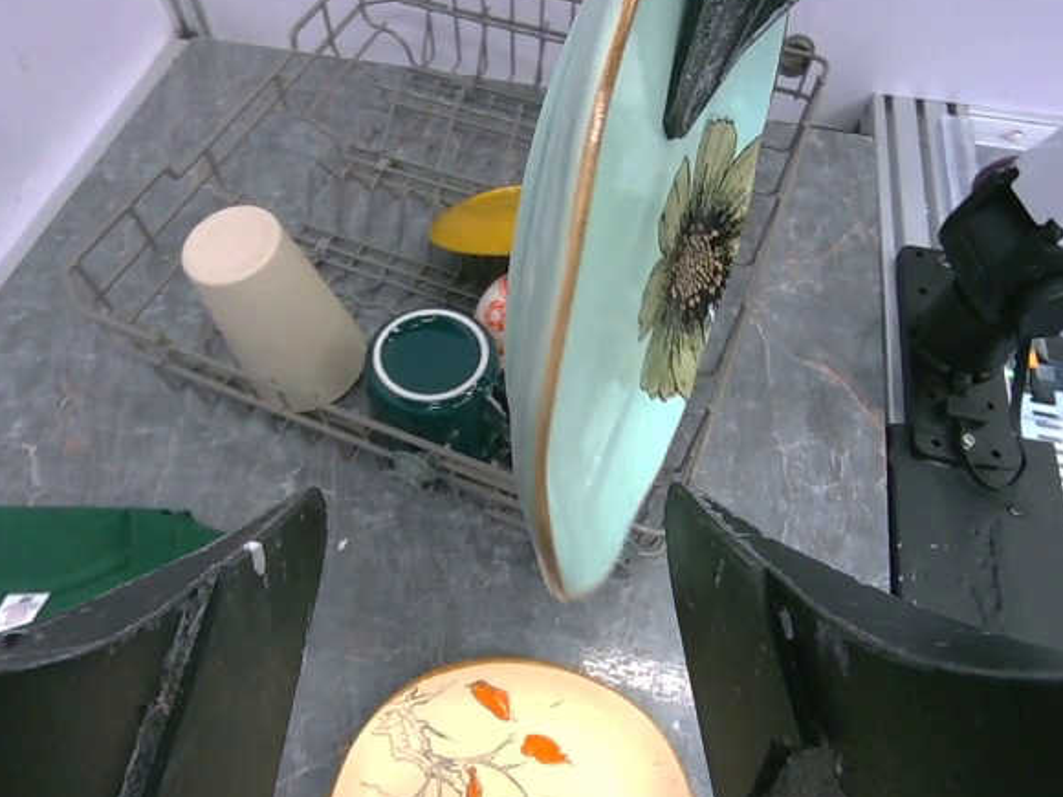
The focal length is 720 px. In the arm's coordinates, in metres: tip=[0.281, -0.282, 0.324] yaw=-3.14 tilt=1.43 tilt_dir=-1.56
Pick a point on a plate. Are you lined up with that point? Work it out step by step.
Plate: pixel (497, 755)
Spot straight below the gripper: (523, 725)
Error right in the image ≈ -0.014 m
Error up in the image ≈ -0.016 m
Image right, in the arm's axes = (cos(yaw), sin(yaw)) = (cos(-3.14), sin(-3.14)) = (-1.000, -0.002)
Image up, in the arm's axes = (-sin(yaw), cos(yaw)) = (0.002, -1.000)
Move = error right * image right + error up * image up = -0.014 * (-1.000, -0.002) + (-0.016) * (0.002, -1.000) = (0.014, 0.016) m
Target = tip + move = (0.281, -0.282) + (0.014, 0.016) = (0.295, -0.266) m
Length of the move = sqrt(0.014^2 + 0.016^2) = 0.021 m
Lined up (within 0.02 m)? 0.021 >= 0.02, so no
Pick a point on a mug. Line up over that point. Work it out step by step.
Mug: pixel (431, 361)
Spot straight below the gripper: (523, 725)
Error right in the image ≈ -0.050 m
Error up in the image ≈ 0.189 m
Image right, in the arm's axes = (cos(yaw), sin(yaw)) = (cos(-3.14), sin(-3.14)) = (-1.000, -0.002)
Image up, in the arm's axes = (-sin(yaw), cos(yaw)) = (0.002, -1.000)
Move = error right * image right + error up * image up = -0.050 * (-1.000, -0.002) + 0.189 * (0.002, -1.000) = (0.050, -0.189) m
Target = tip + move = (0.281, -0.282) + (0.050, -0.189) = (0.331, -0.471) m
Length of the move = sqrt(0.050^2 + (-0.189)^2) = 0.196 m
Lined up already (within 0.02 m)? 0.196 >= 0.02, so no
